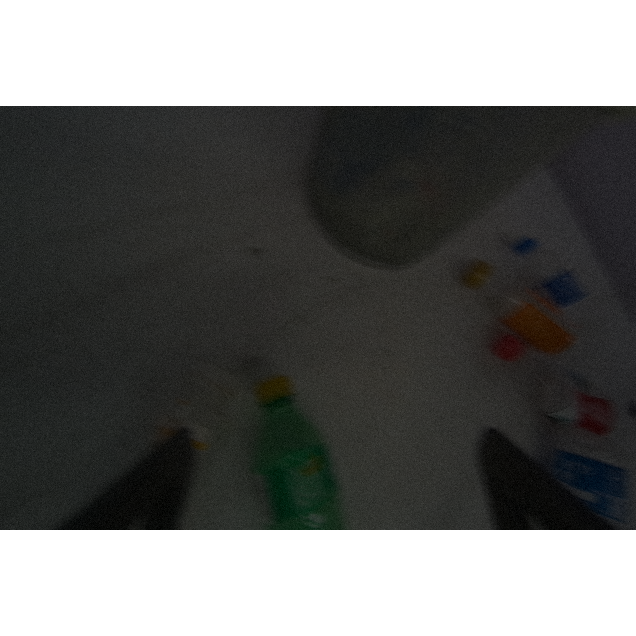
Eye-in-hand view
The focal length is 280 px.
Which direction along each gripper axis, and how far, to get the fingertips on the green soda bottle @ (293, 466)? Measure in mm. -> 33 mm left, then 121 mm down, then 70 mm forward
